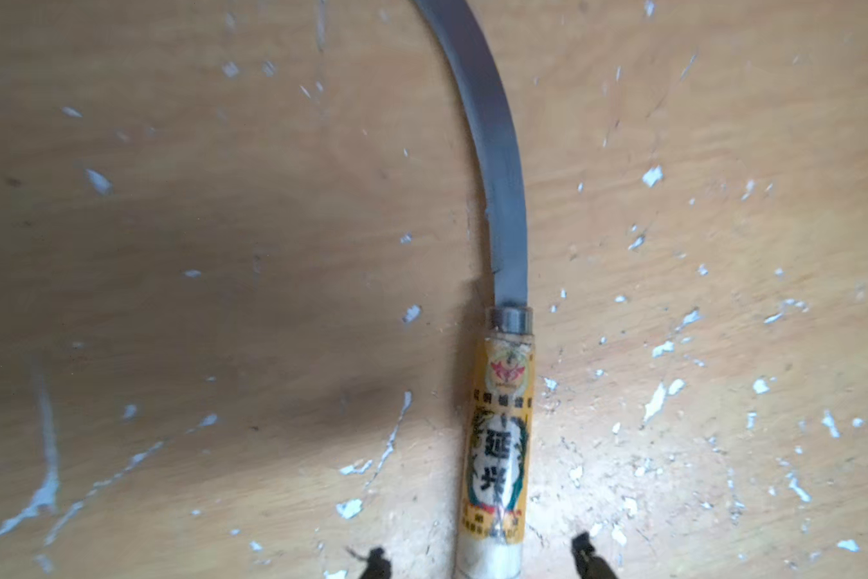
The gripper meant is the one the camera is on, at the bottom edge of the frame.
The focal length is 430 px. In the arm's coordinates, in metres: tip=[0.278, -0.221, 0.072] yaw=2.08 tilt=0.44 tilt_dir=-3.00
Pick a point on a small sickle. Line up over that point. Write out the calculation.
Small sickle: pixel (498, 450)
Where the gripper would land: (447, 466)
Gap right in the picture ≈ 0.015 m
Gap up in the picture ≈ 0.011 m
Picture right, in the arm's axes = (cos(yaw), sin(yaw)) = (cos(2.08), sin(2.08)) = (-0.487, 0.873)
Picture up, in the arm's axes = (-sin(yaw), cos(yaw)) = (-0.873, -0.487)
Move = gap right × picture right + gap up × picture up = 0.015 × (-0.487, 0.873) + 0.011 × (-0.873, -0.487) = (-0.017, 0.008) m
New position = tip + move = (0.278, -0.221) + (-0.017, 0.008) = (0.261, -0.213) m
Distance to move = √((-0.017)² + 0.008²) = 0.019 m
Already lined up (within 0.02 m)? 0.019 < 0.02, so yes
